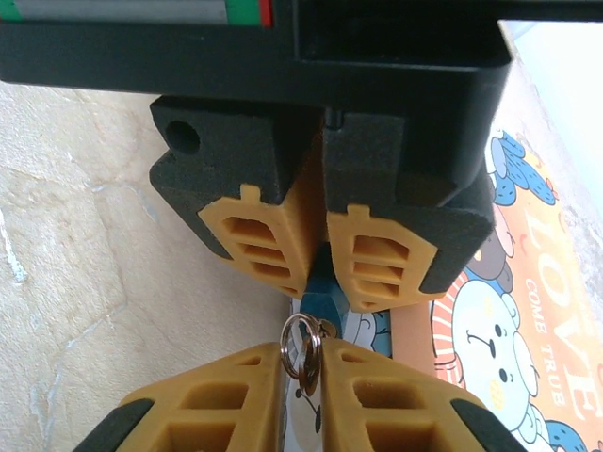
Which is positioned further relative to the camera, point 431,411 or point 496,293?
point 496,293

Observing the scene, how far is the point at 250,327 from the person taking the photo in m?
0.153

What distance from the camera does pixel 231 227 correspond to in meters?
0.077

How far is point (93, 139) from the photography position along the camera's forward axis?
0.142m

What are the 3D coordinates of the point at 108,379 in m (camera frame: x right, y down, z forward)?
(-0.063, 0.051, 0.119)

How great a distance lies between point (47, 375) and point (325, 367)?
0.294ft

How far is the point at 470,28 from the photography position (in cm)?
4.5

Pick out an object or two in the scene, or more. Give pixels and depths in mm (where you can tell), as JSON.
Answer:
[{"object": "padlock", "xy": [317, 292], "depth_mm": 91}, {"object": "key ring", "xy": [287, 334]}]

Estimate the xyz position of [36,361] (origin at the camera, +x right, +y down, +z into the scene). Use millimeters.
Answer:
(-81, 41, 110)

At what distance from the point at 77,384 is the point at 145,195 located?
2.77 inches

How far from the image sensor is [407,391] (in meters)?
0.071

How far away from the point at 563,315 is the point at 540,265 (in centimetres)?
2.4

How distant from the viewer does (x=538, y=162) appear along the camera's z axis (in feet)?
0.681

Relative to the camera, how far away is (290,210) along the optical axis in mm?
67

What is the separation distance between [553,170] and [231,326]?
45.7 cm

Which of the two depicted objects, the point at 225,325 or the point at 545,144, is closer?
the point at 225,325

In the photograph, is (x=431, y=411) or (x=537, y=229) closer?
(x=431, y=411)

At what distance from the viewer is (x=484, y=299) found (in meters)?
0.128
